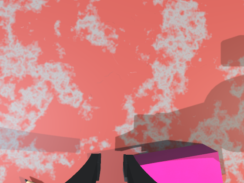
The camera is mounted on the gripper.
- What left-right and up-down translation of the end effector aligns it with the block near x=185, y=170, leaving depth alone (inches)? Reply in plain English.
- Relative to where the gripper currently aims, the block near x=185, y=170 lies 2.6 in to the right and 0.4 in down.
